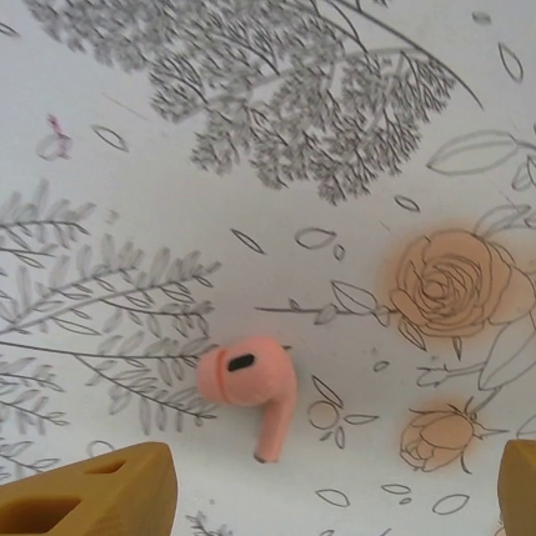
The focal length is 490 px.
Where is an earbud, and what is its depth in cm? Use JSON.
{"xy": [249, 372], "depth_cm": 10.9}
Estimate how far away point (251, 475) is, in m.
0.125
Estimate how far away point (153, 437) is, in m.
0.121
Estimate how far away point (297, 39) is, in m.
0.104
